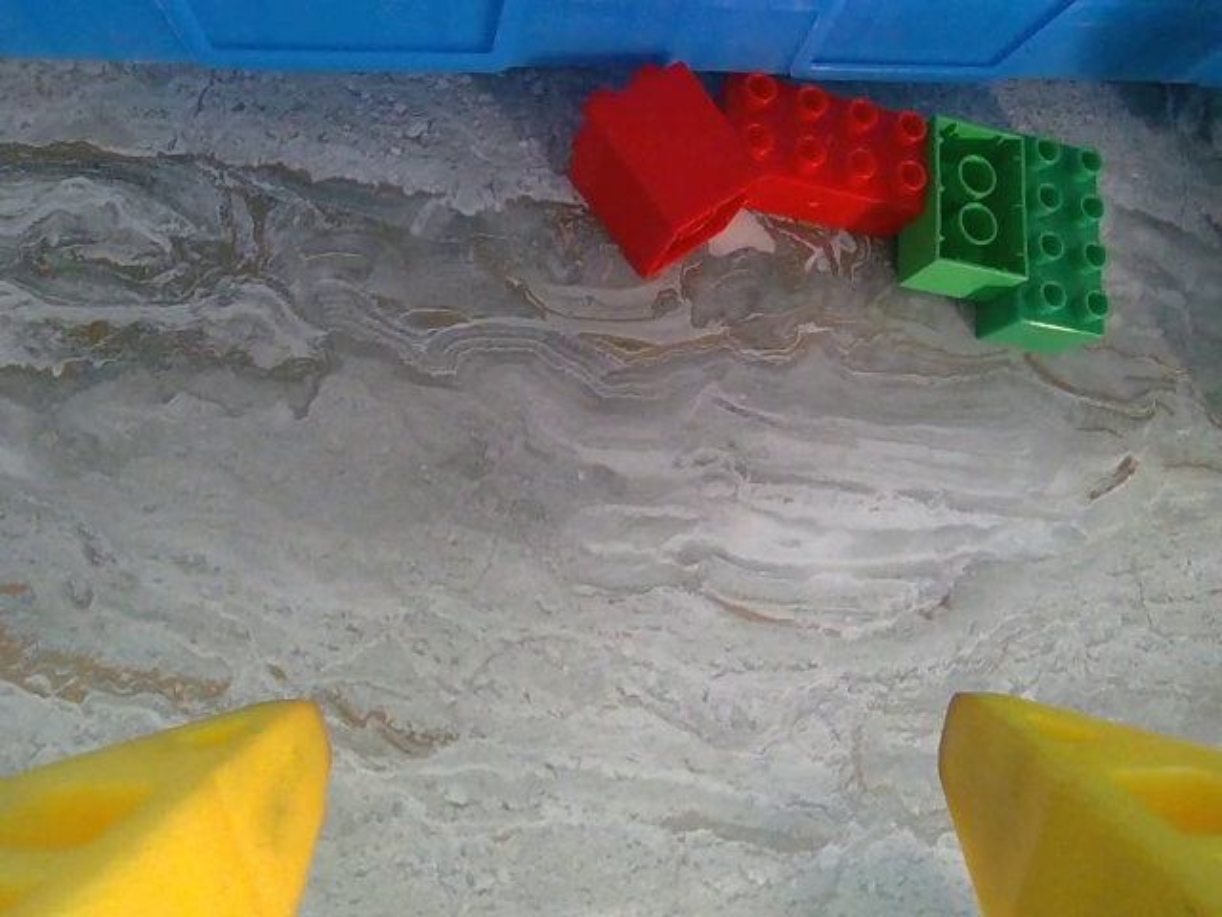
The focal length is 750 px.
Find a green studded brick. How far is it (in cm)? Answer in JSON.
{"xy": [965, 247], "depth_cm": 22.2}
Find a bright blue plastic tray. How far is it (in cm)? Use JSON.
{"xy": [816, 39], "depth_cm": 19.8}
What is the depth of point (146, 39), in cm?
16.4
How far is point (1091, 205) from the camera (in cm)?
23.3
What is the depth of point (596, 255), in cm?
21.5
